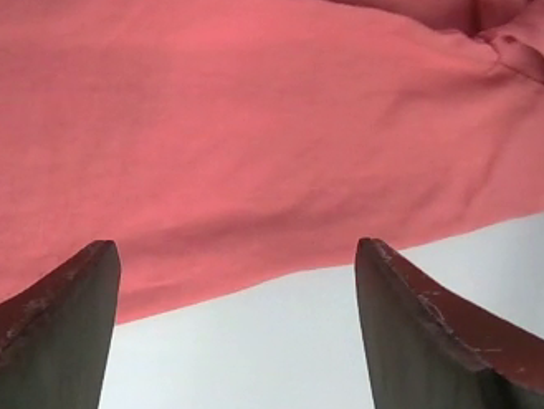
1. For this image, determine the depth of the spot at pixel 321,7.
25.5 centimetres
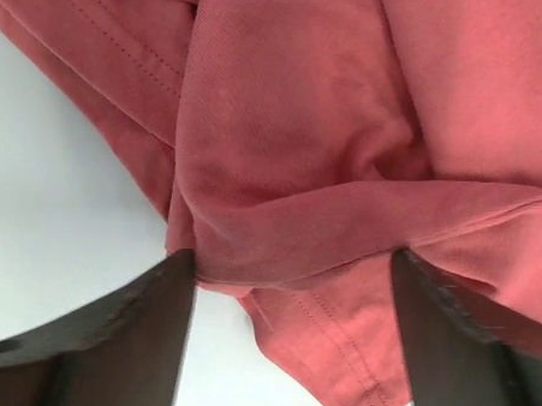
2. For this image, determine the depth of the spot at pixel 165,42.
14.5 centimetres
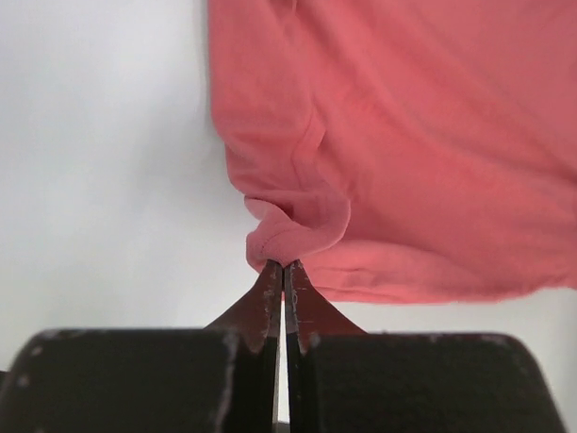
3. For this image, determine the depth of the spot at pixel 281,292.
10.6 centimetres
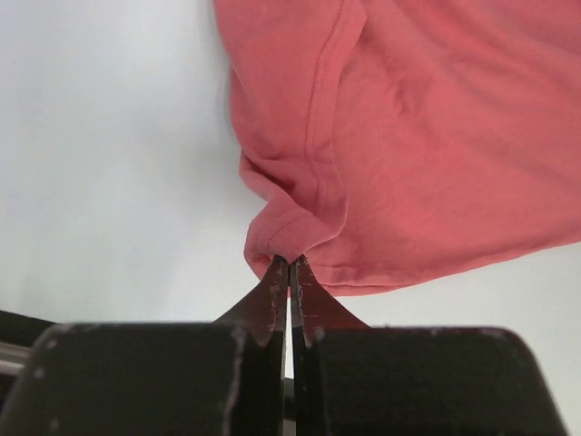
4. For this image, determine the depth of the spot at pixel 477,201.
27.0 centimetres
